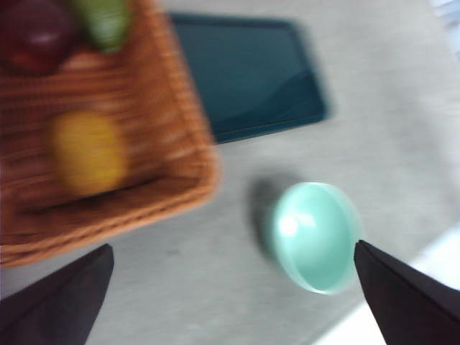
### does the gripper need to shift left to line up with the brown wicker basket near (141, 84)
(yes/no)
yes

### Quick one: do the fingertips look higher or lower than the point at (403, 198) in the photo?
lower

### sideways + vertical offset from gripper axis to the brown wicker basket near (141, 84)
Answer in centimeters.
9.5 centimeters left, then 3.9 centimeters up

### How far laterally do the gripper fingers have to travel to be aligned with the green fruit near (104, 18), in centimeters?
11.5 centimeters left

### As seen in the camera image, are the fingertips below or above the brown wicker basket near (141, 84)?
below

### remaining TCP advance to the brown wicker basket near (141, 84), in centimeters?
23.3 centimeters

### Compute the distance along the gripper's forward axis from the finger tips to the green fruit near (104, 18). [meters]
0.210 meters

